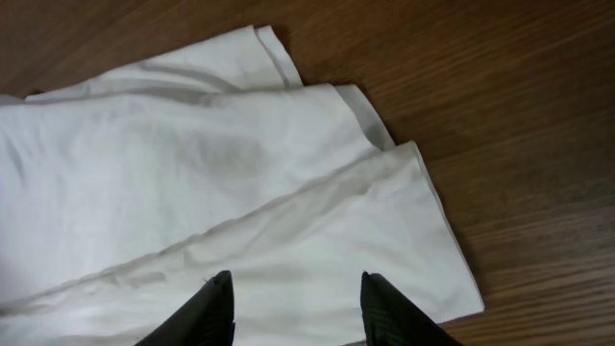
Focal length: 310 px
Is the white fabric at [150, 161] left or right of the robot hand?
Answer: My answer: left.
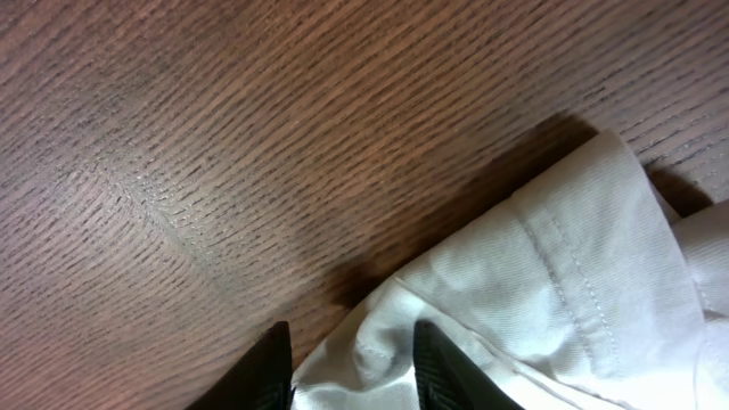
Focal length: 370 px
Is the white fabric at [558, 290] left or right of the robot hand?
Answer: My answer: right.
